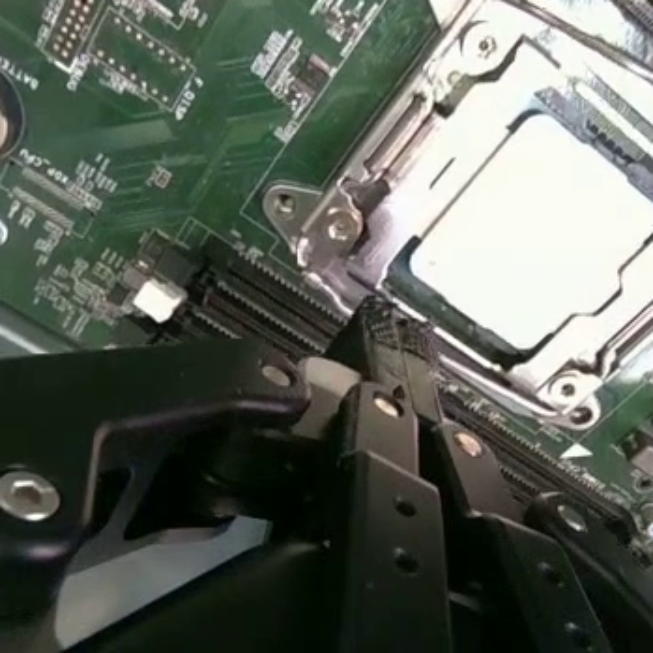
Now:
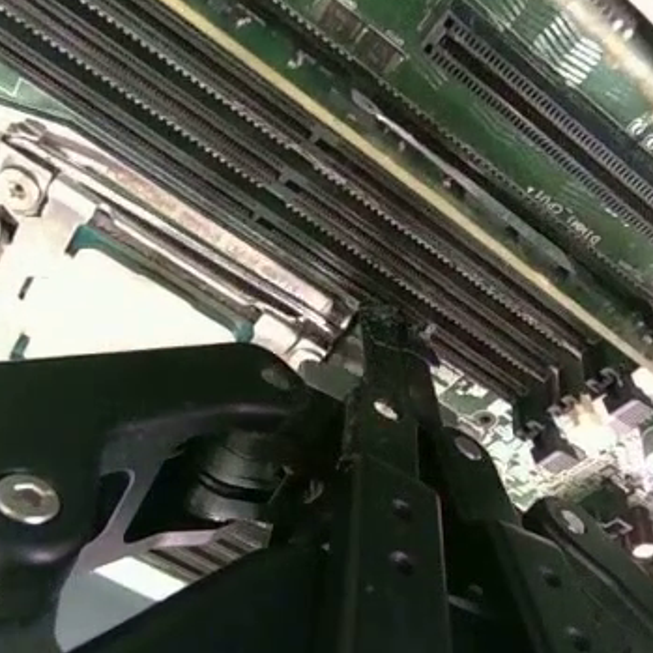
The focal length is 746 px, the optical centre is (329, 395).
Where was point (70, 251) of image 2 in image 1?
[513, 124]
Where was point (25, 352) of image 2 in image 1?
[406, 259]
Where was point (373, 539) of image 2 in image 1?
on the gripper
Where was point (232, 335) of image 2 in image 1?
out of view
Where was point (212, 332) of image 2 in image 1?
[639, 215]
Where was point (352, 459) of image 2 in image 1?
on the gripper
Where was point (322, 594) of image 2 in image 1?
on the gripper
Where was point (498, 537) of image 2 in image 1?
on the gripper
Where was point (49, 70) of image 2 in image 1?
out of view
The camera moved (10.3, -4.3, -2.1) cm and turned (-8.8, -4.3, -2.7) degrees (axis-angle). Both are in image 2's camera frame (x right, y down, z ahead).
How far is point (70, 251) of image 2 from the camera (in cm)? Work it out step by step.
Same point in image 1: (513, 124)
Lens distortion: small
Corrected for the turn = (513, 124) rotated by (8.8, 4.3, 2.7) degrees = (606, -11)
Disparity in x = 606 - 70 = 536 px
Pixels from centre = 606 - 329 = 277 px
Depth = (focal length × move right - pixels from centre × move ahead) / disparity = (746 × 10.3 - 277 × (-2.1)) / 536 = (7683.8 - (-581.7)) / 536 = 8265.5 / 536 = 15.4 cm
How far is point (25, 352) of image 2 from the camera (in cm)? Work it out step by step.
Same point in image 1: (406, 259)
Lens distortion: small
Corrected for the turn = (406, 259) rotated by (8.8, 4.3, 2.7) degrees = (477, 139)
Disparity in x = 477 - 25 = 452 px
Pixels from centre = 477 - 329 = 148 px
Depth = (focal length × move right - pixels from centre × move ahead) / disparity = (746 × 10.3 - 148 × (-2.1)) / 452 = (7683.8 - (-310.8)) / 452 = 7994.6 / 452 = 17.7 cm
